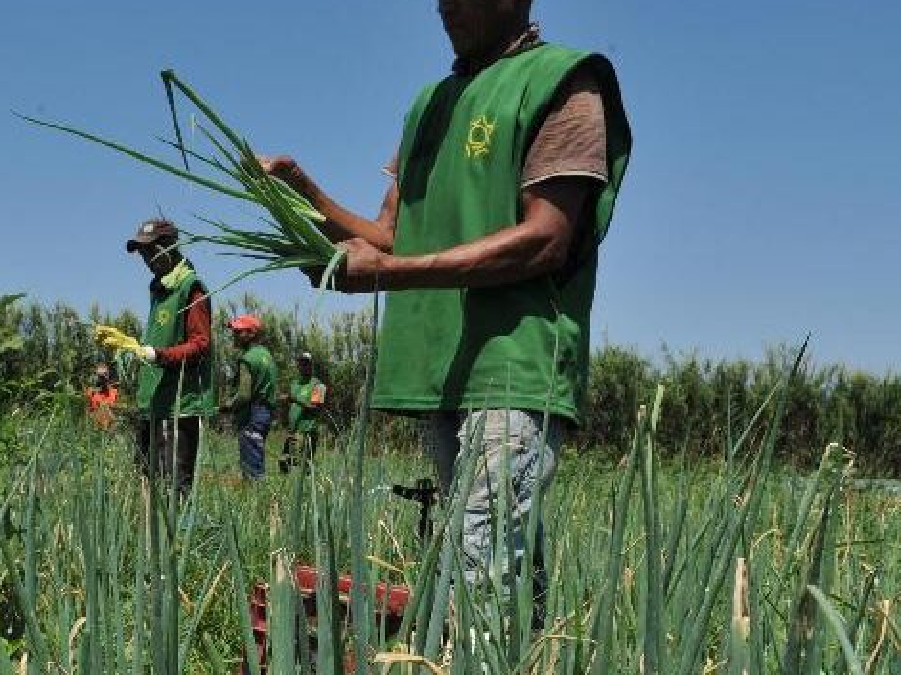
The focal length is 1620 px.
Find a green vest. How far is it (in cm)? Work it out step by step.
Position in the image: (472, 208)
Edges: (472, 407), (510, 58)
Size in the image = √((510 - 472)² + (407 - 58)²) = 351 px
True size ≈ 79.8 cm
Depth = focal length · true size / size in the image = 1620 · 79.8 / 351 = 368.3 cm
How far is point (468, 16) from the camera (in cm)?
371.9
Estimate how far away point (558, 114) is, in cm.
352.7
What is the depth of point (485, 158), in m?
3.648
